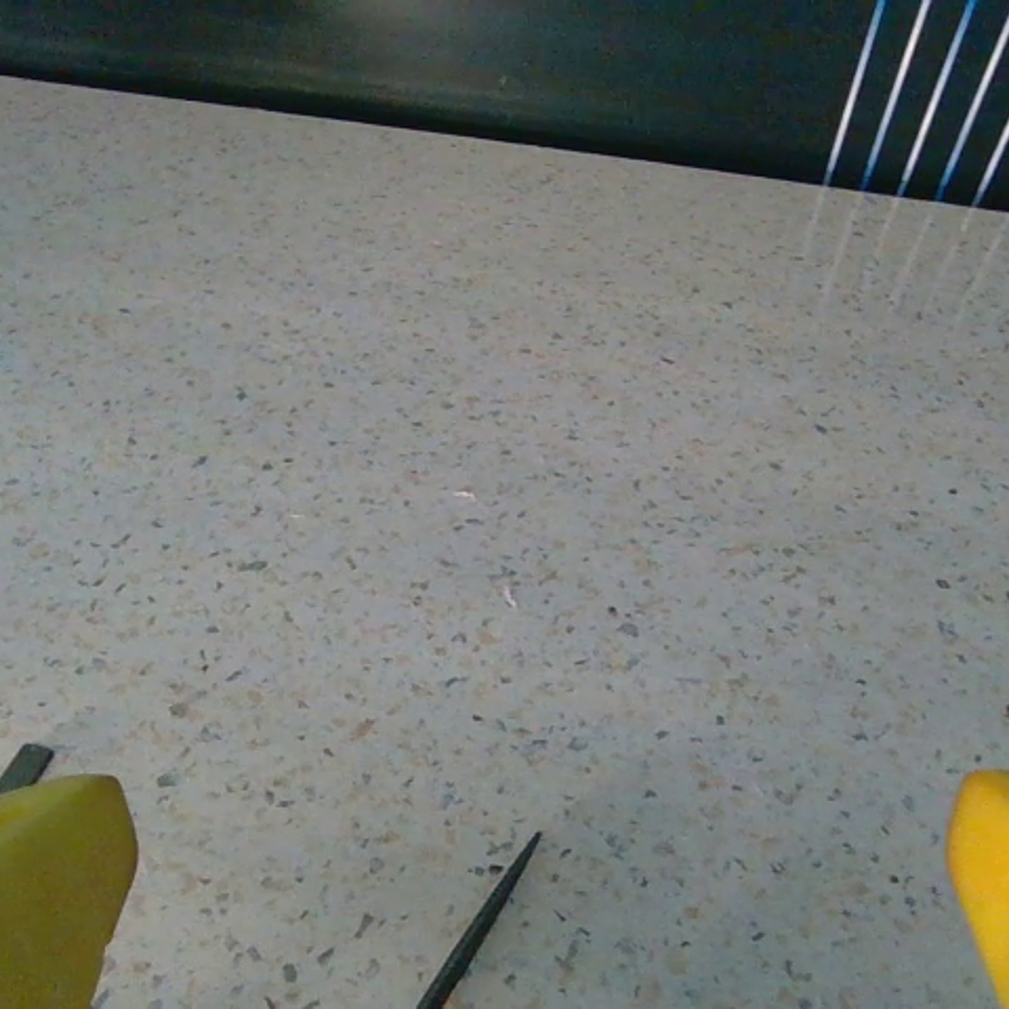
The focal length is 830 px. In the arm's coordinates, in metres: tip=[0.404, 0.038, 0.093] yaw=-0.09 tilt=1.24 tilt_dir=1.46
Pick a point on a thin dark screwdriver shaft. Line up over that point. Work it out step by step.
Thin dark screwdriver shaft: at (471, 942)
Going straight down, the gripper lands: below the picture
Error right in the picture ≈ -0.008 m
Error up in the picture ≈ 0.011 m
Picture right, in the arm's axes = (cos(yaw), sin(yaw)) = (cos(-0.09), sin(-0.09)) = (0.996, -0.090)
Picture up, in the arm's axes = (-sin(yaw), cos(yaw)) = (0.090, 0.996)
Move = error right × picture right + error up × picture up = -0.008 × (0.996, -0.090) + 0.011 × (0.090, 0.996) = (-0.007, 0.012) m
Goal = tip + move = (0.404, 0.038) + (-0.007, 0.012) = (0.397, 0.050) m
Length of the move = √((-0.007)² + 0.012²) = 0.014 m
Lined up before the move (within 0.02 m)? 0.014 < 0.02, so yes
